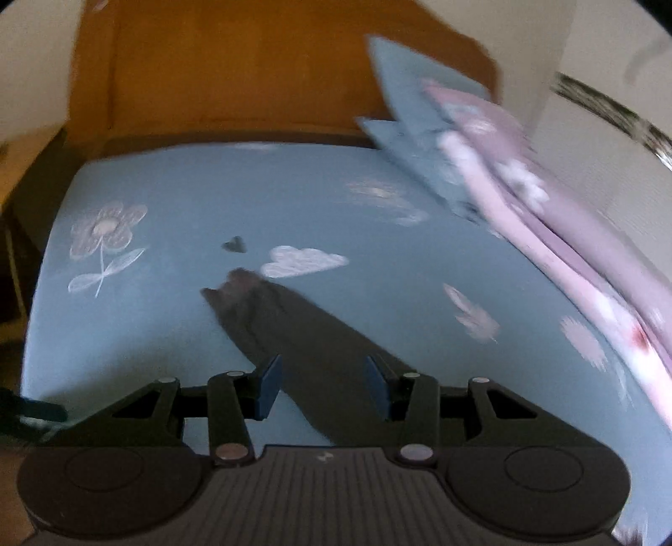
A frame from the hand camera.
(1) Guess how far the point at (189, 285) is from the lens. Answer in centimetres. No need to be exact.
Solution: Approx. 39 cm
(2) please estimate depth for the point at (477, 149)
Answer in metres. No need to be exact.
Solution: Approx. 0.72 m
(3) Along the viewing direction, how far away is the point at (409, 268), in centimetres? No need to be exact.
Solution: Approx. 52 cm
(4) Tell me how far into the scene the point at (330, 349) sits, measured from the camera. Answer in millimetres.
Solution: Approx. 360 mm
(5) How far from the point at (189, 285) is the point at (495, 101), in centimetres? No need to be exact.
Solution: Approx. 163 cm
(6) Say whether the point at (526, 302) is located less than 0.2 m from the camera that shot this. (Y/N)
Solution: N
